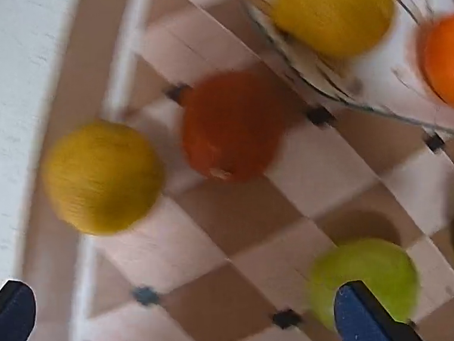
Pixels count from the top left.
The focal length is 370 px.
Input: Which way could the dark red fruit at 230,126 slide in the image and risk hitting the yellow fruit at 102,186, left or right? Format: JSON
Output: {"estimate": "left"}
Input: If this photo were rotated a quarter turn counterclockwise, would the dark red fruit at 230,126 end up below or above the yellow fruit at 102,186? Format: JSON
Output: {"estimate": "above"}
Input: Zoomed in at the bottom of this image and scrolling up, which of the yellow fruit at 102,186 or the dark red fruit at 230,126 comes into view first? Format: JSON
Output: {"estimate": "the yellow fruit"}
